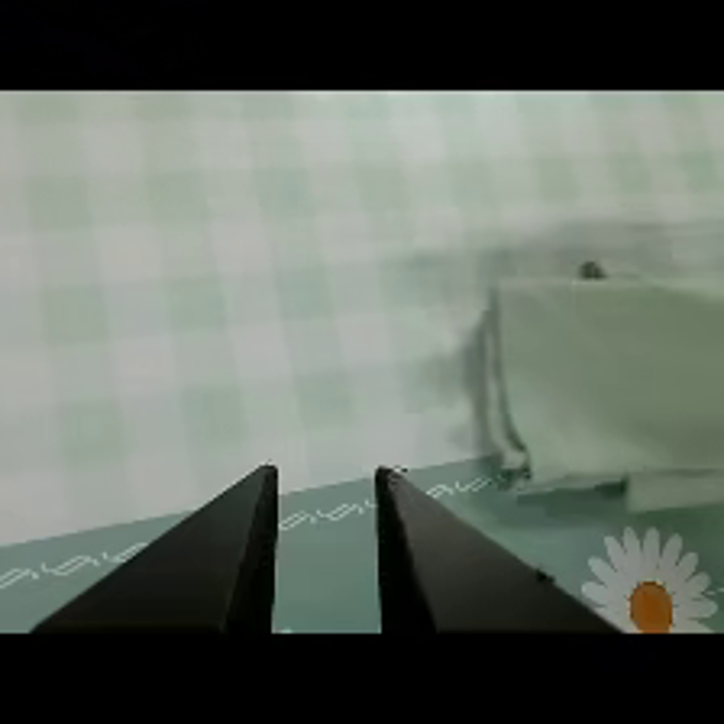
Operator: From where the camera sits, does pixel <79, 260> lie nearer than pixel <447, 279>?
Robot: yep
Operator: Does pixel <564, 208> sit beyond the 30 centimeters mark from the camera?
Robot: yep
Operator: What is the direct line distance between pixel <541, 172> and pixel <328, 127>?
Robot: about 18.2 centimeters
Operator: Guess how far pixel <328, 127> is from the lens.
Robot: about 58.3 centimeters
